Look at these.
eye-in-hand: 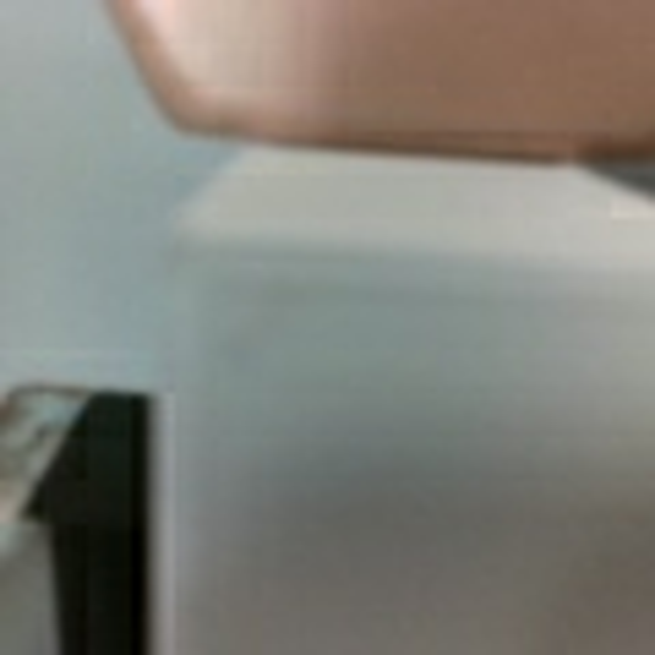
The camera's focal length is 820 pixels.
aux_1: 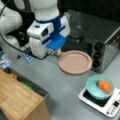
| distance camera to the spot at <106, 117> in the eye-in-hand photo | 29 centimeters |
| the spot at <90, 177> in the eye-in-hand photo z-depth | 29 centimeters |
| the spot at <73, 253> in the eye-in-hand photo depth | 30 centimeters |
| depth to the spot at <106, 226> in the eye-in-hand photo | 30 centimeters |
